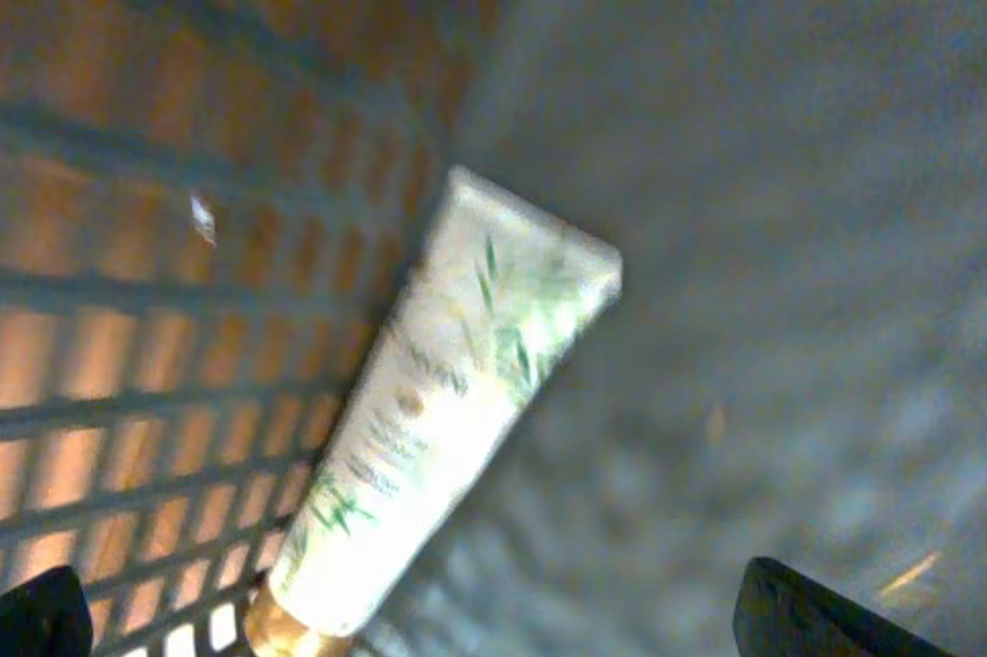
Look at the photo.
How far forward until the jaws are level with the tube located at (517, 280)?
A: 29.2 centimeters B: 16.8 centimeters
B
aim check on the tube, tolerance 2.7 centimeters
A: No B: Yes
A
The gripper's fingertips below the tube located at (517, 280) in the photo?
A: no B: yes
B
